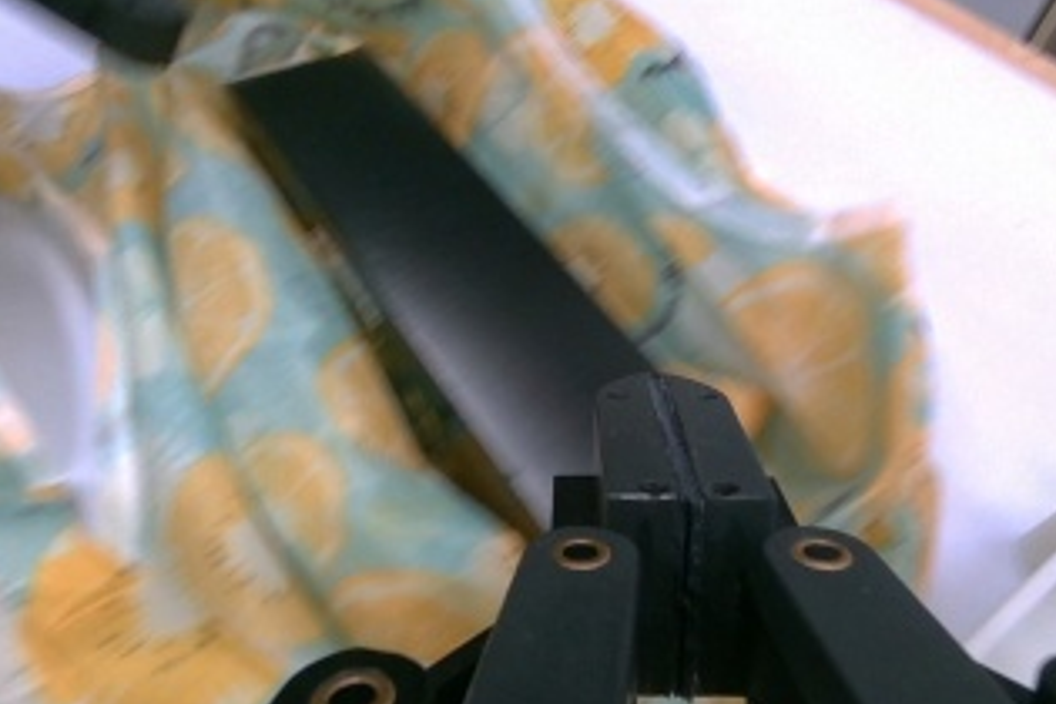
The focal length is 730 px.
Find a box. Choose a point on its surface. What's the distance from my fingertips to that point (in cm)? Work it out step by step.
Where the fingertips would meet: at (650, 430), depth ~ 11.2 cm
Box: at (434, 273), depth ~ 18.5 cm
Forward = object depth - fingertip depth = 18.5 - 11.2 = 7.3 cm
Right of the fingertips ~ -4.9 cm
Down from the fingertips ~ -3.6 cm
Straight-line distance = sqrt(forward**2 + right**2 + down**2) = sqrt(7.3**2 + (-4.9)**2 + (-3.6)**2) = 9.5 cm
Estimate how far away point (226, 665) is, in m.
0.147
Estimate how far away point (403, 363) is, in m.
0.179
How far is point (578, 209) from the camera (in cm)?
22.8
